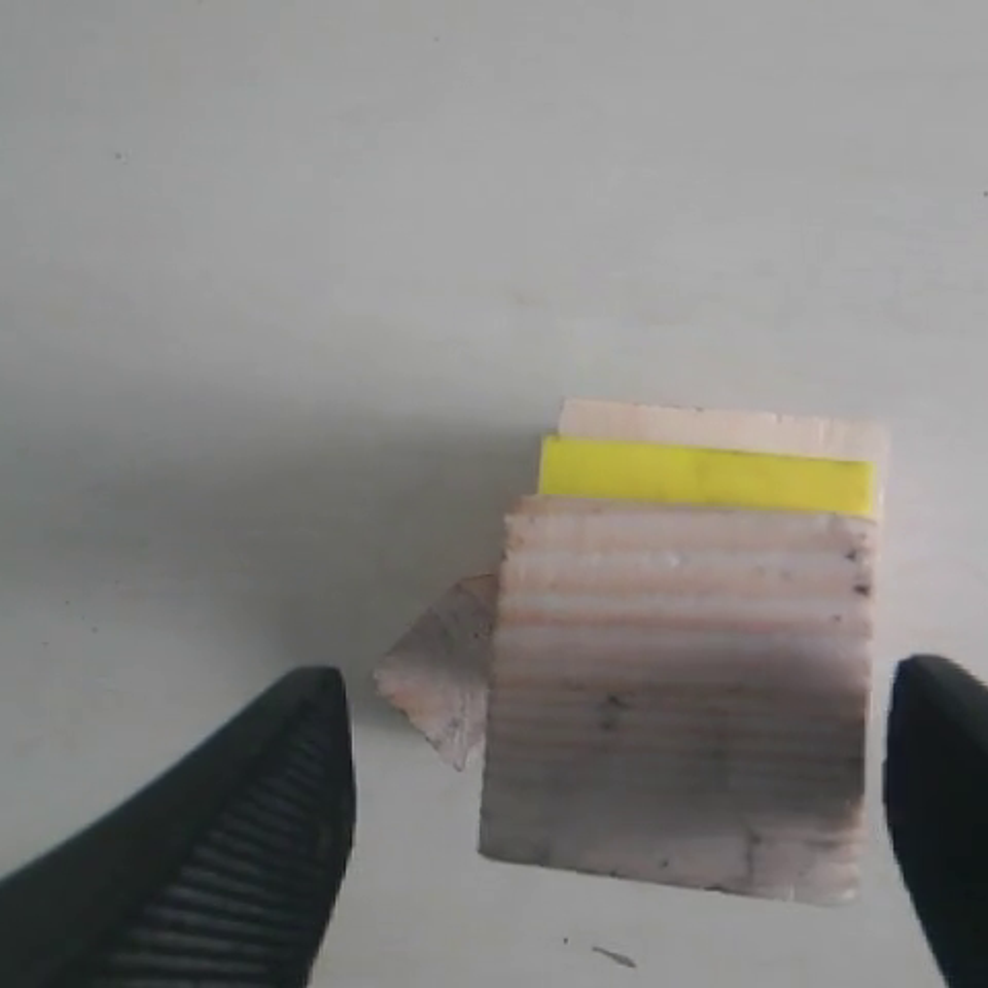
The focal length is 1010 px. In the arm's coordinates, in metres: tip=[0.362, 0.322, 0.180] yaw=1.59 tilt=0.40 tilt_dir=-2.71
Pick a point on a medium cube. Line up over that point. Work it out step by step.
Medium cube: pixel (674, 690)
Where the gripper would land: (634, 709)
Error right in the picture ≈ 0.005 m
Error up in the picture ≈ 0.003 m
Picture right, in the arm's axes = (cos(yaw), sin(yaw)) = (cos(1.59), sin(1.59)) = (-0.019, 1.000)
Picture up, in the arm's axes = (-sin(yaw), cos(yaw)) = (-1.000, -0.019)
Move = error right * picture right + error up * picture up = 0.005 * (-0.019, 1.000) + 0.003 * (-1.000, -0.019) = (-0.003, 0.005) m
Goal = tip + move = (0.362, 0.322) + (-0.003, 0.005) = (0.359, 0.327) m
Length of the move = sqrt((-0.003)^2 + 0.005^2) = 0.006 m
Lined up to begin with (within 0.02 m)? 0.006 < 0.02, so yes
